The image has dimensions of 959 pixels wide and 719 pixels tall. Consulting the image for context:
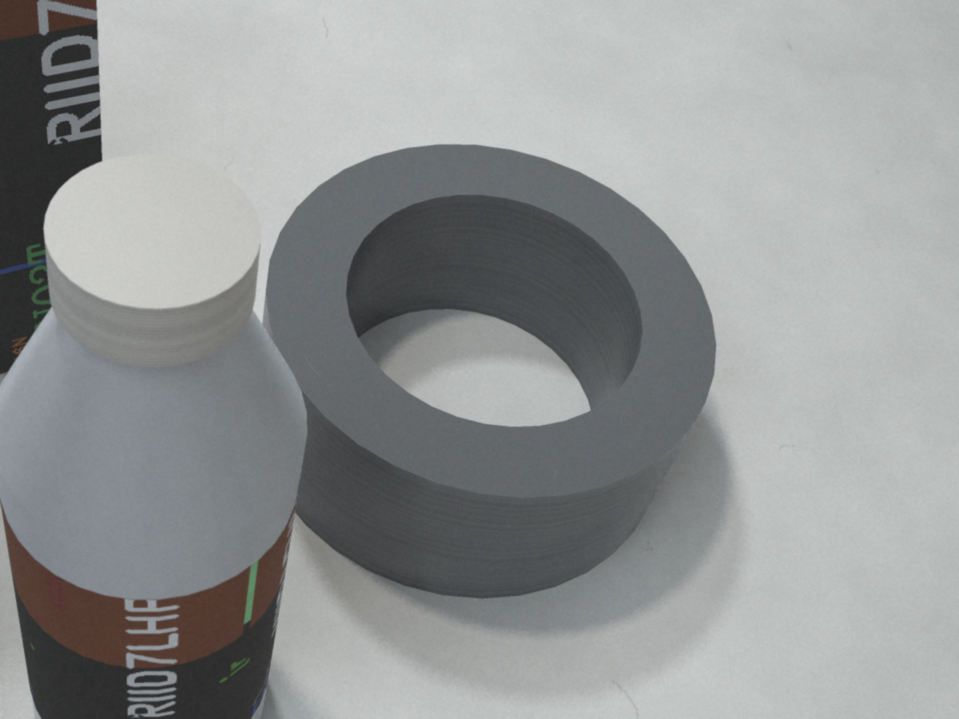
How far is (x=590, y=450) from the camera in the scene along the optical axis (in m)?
0.315

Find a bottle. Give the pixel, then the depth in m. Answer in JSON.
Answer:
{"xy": [149, 452], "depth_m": 0.202}

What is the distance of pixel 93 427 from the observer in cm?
20.1

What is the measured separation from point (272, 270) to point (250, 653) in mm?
105

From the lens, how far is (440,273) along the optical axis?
0.384 metres

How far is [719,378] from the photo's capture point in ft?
1.318

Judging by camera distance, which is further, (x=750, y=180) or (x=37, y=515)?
(x=750, y=180)

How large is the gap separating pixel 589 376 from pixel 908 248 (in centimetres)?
14.0

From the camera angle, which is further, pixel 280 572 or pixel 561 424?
pixel 561 424

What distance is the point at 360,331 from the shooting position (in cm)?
38.3

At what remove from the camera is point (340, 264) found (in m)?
0.336

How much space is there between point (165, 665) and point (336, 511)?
9.0 centimetres

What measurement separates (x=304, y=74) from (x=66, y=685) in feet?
0.823

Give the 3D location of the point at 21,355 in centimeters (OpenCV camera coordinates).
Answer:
(-7.4, -0.1, 21.6)

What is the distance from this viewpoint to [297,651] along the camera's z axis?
12.68 inches

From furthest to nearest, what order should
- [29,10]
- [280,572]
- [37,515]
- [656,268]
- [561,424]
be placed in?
[656,268] > [561,424] > [29,10] > [280,572] > [37,515]

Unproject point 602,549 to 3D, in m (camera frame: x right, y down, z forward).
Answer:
(0.031, 0.049, 0.344)

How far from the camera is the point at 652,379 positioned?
333 millimetres
